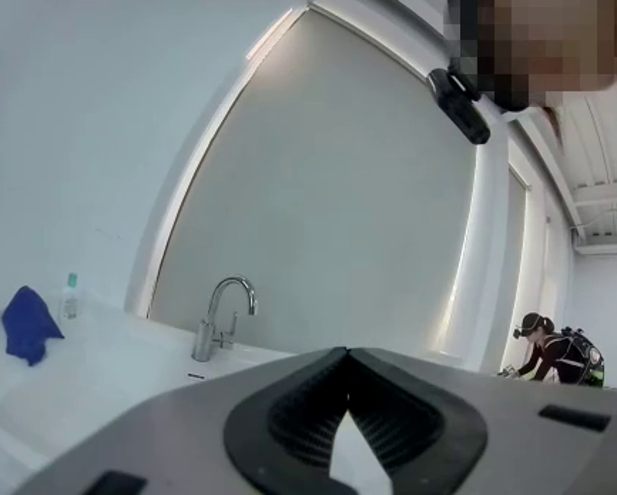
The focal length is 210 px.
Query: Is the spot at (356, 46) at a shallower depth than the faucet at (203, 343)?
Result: nope
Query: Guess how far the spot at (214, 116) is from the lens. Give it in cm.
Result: about 73.6 cm
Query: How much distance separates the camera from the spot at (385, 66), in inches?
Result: about 41.9 in
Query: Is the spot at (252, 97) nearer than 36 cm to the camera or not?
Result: nope
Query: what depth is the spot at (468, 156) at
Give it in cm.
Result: about 128.8 cm
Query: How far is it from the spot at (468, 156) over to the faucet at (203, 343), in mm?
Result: about 1915 mm
